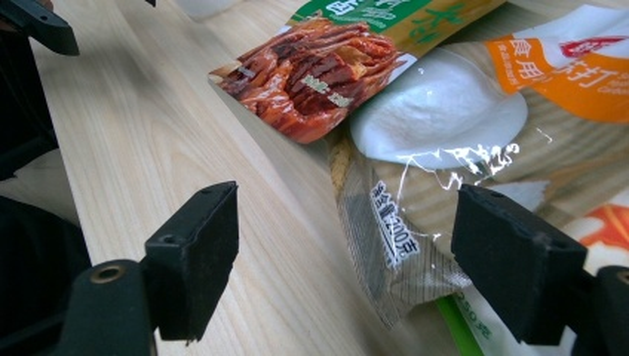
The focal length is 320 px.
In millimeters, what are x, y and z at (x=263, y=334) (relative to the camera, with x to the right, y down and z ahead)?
(-23, 71, 145)

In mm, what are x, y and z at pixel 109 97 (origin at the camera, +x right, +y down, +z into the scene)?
(-172, -68, 269)

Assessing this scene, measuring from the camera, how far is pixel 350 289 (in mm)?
149

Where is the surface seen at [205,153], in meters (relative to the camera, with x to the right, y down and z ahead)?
(-0.072, -0.016, 0.214)

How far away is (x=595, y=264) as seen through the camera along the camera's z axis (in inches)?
3.76

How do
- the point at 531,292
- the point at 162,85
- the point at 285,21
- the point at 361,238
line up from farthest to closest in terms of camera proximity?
1. the point at 285,21
2. the point at 162,85
3. the point at 361,238
4. the point at 531,292

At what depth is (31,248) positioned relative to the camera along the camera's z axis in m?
0.263

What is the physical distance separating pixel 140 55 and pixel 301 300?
27.4cm

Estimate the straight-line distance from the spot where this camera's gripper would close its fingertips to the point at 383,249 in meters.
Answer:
0.027

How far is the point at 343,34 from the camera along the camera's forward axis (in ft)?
0.726

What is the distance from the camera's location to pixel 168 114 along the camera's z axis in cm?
24.2

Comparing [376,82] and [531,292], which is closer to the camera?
[531,292]

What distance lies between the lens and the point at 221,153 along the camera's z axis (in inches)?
8.30

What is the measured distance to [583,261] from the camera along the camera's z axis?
0.062 meters

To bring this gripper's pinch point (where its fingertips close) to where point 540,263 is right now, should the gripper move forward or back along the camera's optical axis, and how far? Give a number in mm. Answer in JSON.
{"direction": "back", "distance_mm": 49}

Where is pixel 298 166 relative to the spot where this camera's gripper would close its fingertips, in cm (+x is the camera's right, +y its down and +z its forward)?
(-1.8, -1.3, 8.2)

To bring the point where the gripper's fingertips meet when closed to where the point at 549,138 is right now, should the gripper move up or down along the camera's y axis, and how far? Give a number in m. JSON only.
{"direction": "up", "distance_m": 0.022}

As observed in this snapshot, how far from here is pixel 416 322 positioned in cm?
13.7

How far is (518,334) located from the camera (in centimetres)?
6.9

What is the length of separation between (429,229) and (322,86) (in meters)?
0.107

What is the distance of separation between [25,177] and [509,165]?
454 mm

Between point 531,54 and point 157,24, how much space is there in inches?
12.85

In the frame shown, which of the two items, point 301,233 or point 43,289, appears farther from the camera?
point 43,289

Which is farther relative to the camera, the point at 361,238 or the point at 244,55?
the point at 244,55

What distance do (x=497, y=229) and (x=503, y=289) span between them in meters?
0.014

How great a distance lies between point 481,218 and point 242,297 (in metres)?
0.117

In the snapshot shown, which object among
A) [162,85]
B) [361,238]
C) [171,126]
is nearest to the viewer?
[361,238]
